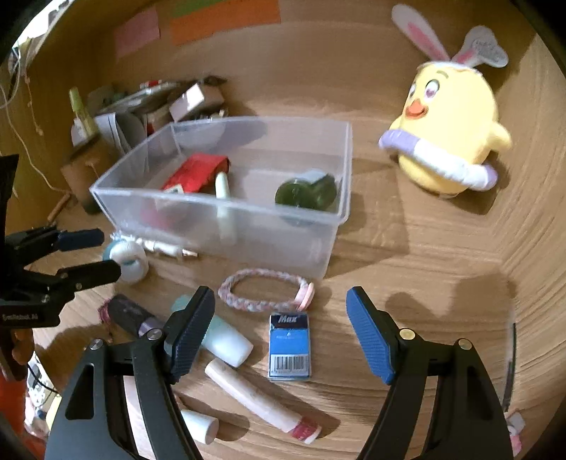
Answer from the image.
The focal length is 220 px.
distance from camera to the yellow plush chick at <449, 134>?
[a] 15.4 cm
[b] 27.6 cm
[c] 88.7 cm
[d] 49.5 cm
a
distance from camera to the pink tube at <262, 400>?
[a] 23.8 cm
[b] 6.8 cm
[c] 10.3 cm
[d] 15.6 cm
c
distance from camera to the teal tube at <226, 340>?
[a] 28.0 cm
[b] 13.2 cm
b
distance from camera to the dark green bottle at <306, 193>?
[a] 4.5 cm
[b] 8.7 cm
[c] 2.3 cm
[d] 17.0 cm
d
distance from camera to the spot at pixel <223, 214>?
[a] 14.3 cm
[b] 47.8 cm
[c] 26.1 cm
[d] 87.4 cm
a
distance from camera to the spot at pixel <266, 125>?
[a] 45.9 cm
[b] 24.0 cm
b
